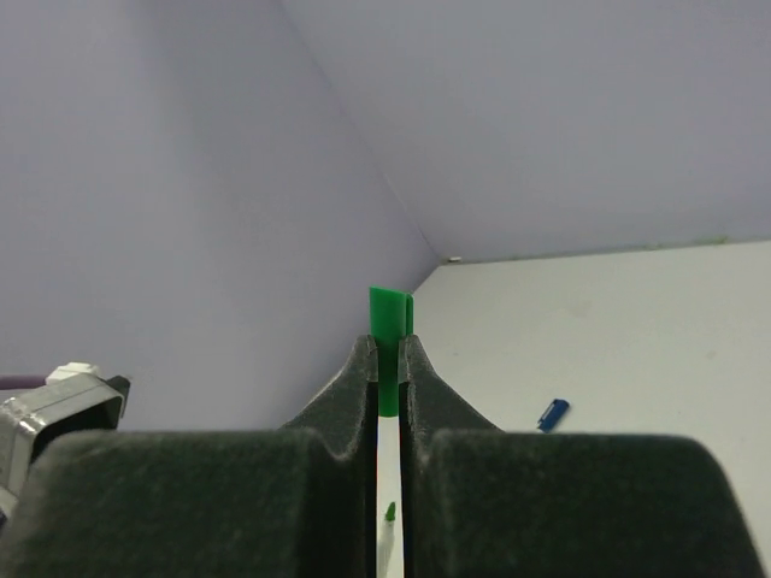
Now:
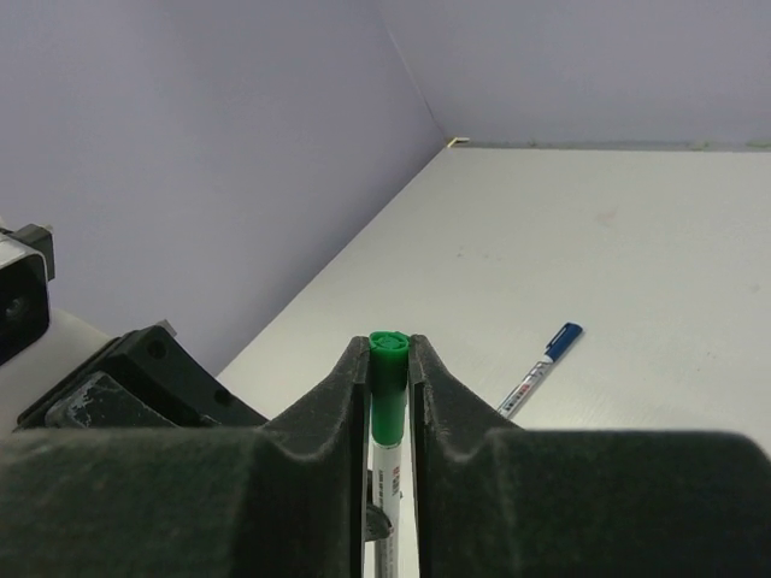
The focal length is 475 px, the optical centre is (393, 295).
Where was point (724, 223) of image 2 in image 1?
[679, 304]
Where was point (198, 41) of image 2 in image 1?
[227, 186]
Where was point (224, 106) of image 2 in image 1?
[246, 236]
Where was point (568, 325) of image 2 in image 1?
[555, 401]
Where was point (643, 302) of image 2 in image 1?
[619, 376]
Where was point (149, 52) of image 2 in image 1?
[188, 195]
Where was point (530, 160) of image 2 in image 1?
[513, 270]
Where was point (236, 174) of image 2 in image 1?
[254, 292]
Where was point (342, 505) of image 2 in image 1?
on the gripper
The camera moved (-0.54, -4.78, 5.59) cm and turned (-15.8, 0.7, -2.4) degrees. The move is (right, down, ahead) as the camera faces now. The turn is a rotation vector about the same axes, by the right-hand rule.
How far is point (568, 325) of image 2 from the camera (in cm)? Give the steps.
In image 1: (555, 401)
Lens distortion: small
With the camera's turn undone = (555, 401) rotated by (15.8, -0.7, 2.4) degrees = (543, 275)
Shift in y = 275 - 325 = -50 px
Pixels from centre = 275 - 295 = -20 px
Depth = (focal length * move down - pixels from centre * move ahead) / shift = (475 * (-4.78) - (-20) * 5.59) / (-50) = (-2270.5 - (-111.8)) / (-50) = -2158.7 / (-50) = 43.2 cm
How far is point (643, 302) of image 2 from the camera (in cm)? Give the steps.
In image 1: (619, 376)
Lens distortion: small
With the camera's turn undone = (619, 376) rotated by (15.8, -0.7, 2.4) degrees = (609, 253)
Shift in y = 253 - 302 = -49 px
Pixels from centre = 253 - 295 = -42 px
Depth = (focal length * move down - pixels from centre * move ahead) / shift = (475 * (-4.78) - (-42) * 5.59) / (-49) = (-2270.5 - (-234.78)) / (-49) = -2035.72 / (-49) = 41.5 cm
